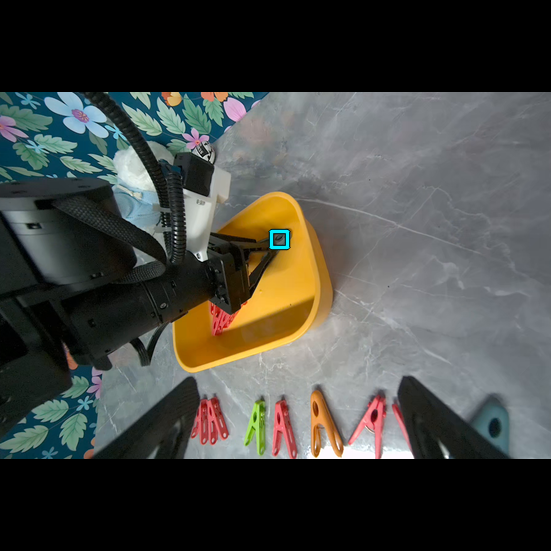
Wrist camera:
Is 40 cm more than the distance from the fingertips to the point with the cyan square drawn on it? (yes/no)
yes
